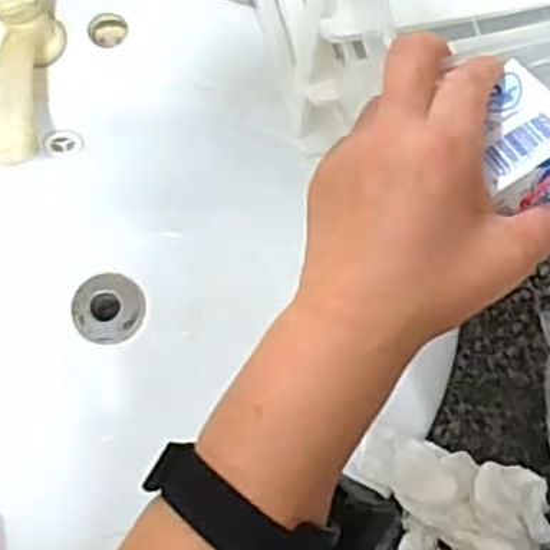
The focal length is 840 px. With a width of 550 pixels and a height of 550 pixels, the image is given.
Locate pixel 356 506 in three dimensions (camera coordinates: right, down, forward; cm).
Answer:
(3.5, 9.9, 36.2)

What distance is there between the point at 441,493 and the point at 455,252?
19.7 cm

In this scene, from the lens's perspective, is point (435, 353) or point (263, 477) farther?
point (435, 353)

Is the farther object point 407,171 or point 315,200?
point 315,200

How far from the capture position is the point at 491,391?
1.763ft

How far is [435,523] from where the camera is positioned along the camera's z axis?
0.48 m

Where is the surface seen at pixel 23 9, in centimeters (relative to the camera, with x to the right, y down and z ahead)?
(-15.9, -16.8, 52.8)

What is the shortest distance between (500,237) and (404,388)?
20.7 centimetres

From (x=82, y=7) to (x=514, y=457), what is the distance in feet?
1.41

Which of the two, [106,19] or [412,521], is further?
[106,19]

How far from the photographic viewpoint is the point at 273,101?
1.929ft

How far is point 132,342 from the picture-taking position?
674mm

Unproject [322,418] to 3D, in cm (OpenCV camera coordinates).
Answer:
(1.7, 5.3, 31.2)

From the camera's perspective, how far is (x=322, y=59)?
480mm

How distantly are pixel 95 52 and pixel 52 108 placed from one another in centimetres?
5.3

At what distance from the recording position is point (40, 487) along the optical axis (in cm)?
60.7

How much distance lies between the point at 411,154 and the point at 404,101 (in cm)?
2.9

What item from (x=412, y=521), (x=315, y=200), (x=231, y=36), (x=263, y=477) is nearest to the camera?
(x=263, y=477)

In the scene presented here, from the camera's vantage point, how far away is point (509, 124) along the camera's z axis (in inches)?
14.38

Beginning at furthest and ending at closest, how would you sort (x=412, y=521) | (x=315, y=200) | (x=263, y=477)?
(x=412, y=521)
(x=315, y=200)
(x=263, y=477)

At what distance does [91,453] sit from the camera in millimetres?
632

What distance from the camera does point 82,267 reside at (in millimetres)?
680

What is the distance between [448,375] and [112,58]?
0.33 m
